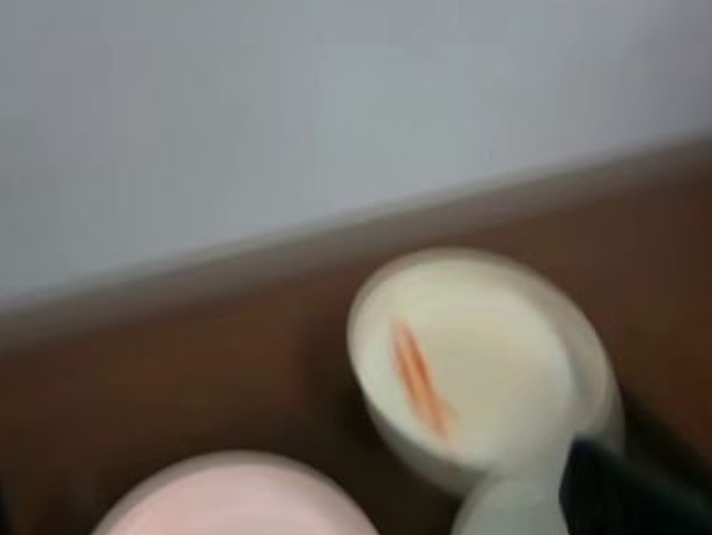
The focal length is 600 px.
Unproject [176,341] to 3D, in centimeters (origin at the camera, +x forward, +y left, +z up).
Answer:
(52.7, 16.2, -6.7)

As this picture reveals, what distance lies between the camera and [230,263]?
2.015 ft

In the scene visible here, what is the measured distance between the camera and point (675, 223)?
2.198 ft

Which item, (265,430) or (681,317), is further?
(681,317)

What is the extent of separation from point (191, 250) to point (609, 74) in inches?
19.04

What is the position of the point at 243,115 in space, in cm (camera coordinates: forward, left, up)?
(52.9, 10.2, 13.6)

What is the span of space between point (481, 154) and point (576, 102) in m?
0.118

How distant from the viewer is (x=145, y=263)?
57.2 cm

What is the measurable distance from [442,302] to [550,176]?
299mm

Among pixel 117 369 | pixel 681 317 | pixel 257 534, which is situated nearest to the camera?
pixel 257 534

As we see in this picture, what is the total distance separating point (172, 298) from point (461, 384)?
0.933ft

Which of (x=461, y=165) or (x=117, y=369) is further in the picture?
(x=461, y=165)

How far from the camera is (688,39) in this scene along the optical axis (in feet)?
2.304

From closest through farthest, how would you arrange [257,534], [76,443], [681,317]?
[257,534]
[76,443]
[681,317]

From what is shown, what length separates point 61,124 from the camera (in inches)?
18.27

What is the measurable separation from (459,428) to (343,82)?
0.316 m

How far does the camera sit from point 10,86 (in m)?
0.431

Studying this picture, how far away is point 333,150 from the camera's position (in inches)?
23.28

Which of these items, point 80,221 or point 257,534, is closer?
point 257,534

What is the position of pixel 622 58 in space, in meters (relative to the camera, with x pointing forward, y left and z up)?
(0.676, -0.279, 0.222)

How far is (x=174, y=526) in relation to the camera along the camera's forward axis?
374 mm

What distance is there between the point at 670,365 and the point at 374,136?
1.055ft

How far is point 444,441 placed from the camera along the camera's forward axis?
0.432 m
